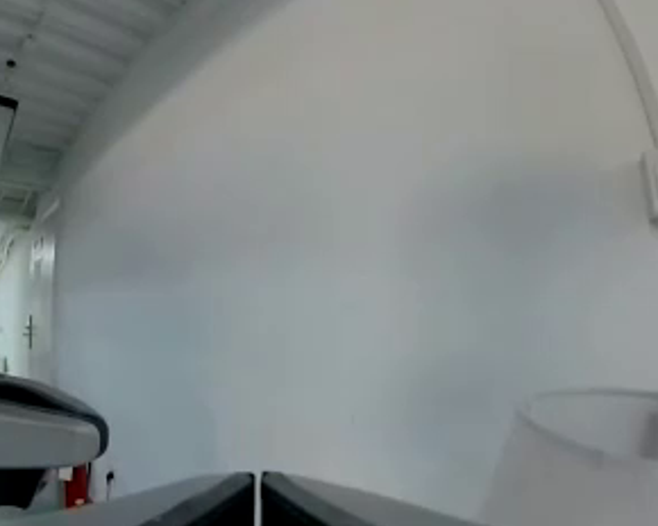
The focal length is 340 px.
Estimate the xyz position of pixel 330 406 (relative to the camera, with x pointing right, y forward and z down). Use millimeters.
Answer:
(8, 646, 284)

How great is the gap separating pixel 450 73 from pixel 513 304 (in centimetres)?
41.4

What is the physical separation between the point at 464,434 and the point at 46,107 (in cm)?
317.7

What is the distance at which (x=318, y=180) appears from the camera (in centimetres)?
73.8

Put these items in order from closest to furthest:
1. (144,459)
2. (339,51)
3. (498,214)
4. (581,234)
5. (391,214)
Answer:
(581,234), (498,214), (391,214), (339,51), (144,459)

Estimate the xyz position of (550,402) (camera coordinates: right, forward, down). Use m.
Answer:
(0.327, 0.443, 0.190)

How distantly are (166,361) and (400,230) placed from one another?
2.822ft

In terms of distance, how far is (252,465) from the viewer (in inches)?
29.16

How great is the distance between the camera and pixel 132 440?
112.7cm

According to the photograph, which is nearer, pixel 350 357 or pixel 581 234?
pixel 581 234

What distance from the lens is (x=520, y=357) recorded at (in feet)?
1.574

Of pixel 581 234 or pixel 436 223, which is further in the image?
pixel 436 223

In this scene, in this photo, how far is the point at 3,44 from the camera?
139.2cm

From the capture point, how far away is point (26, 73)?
65.69 inches

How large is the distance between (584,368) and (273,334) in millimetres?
590

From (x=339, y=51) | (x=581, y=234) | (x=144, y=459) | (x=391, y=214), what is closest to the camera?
(x=581, y=234)

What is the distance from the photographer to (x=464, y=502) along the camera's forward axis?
0.479 metres

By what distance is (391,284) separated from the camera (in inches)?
24.15

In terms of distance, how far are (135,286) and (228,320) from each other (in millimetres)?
612

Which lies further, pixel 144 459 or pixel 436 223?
pixel 144 459

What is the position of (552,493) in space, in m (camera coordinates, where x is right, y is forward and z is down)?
(0.346, 0.410, 0.323)

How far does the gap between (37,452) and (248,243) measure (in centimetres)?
74.4

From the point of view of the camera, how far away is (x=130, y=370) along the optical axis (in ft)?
3.860
